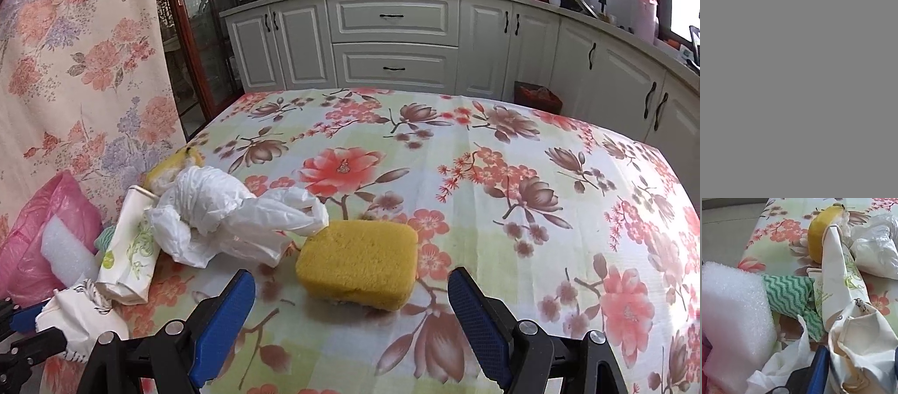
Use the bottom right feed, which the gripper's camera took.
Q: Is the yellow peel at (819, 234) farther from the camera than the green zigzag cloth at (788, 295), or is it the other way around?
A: The yellow peel, by depth.
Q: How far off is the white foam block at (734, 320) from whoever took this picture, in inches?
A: Somewhere near 6 in.
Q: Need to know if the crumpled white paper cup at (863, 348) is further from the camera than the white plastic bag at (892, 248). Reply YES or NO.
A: NO.
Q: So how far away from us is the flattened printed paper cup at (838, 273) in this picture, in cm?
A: I'd say 18 cm.
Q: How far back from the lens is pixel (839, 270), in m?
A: About 0.18 m.
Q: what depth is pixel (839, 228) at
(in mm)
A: Its depth is about 209 mm.
